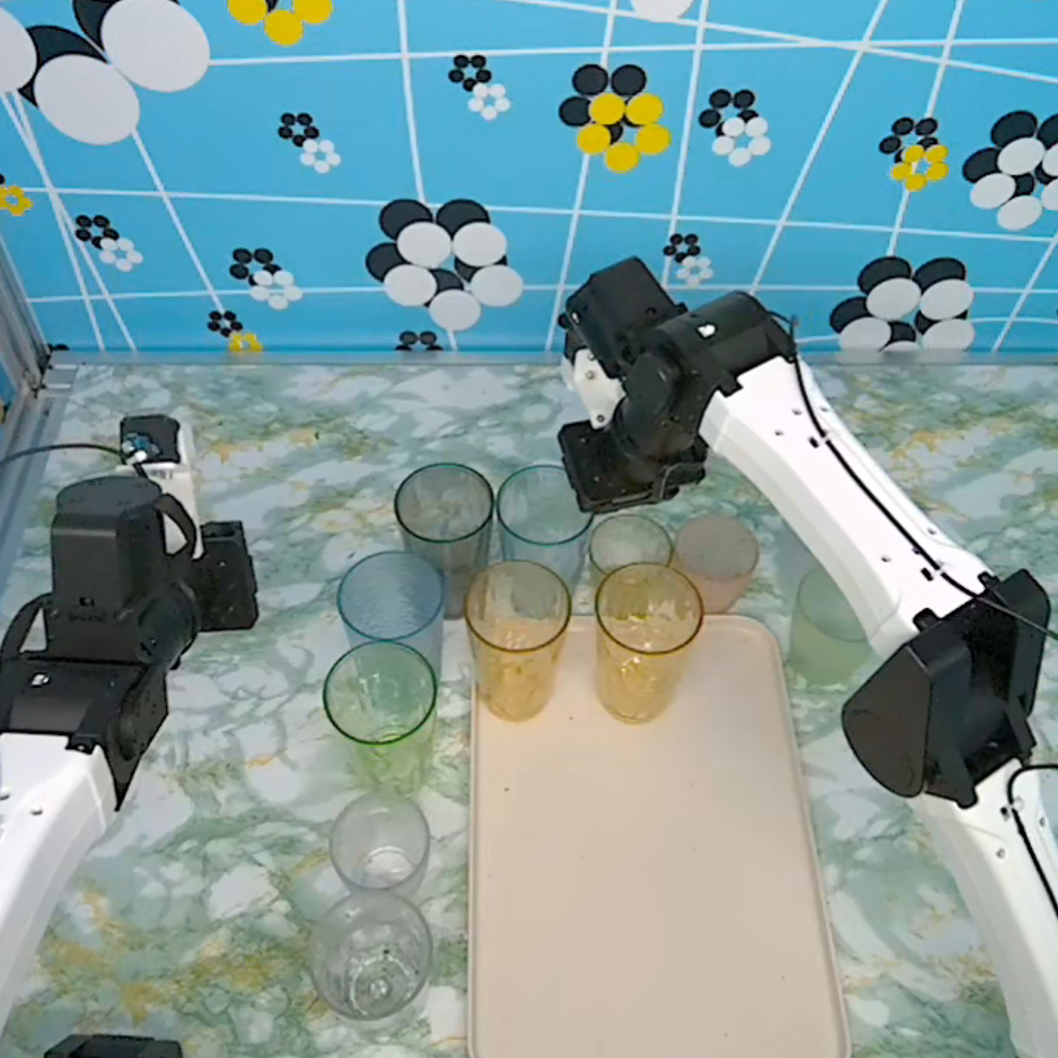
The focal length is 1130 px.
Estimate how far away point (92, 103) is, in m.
1.033
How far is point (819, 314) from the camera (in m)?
1.240
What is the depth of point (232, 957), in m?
0.844
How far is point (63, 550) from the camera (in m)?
0.597
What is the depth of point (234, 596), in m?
0.738
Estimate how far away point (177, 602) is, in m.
0.684
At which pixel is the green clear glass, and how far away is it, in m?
(378, 699), 0.908 m
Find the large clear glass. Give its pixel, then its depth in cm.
(370, 952), 83.8 cm
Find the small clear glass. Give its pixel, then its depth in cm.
(376, 840), 89.0 cm
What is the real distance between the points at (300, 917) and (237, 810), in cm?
10.3
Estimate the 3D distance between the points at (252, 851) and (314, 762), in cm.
8.4
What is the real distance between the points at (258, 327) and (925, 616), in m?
0.848
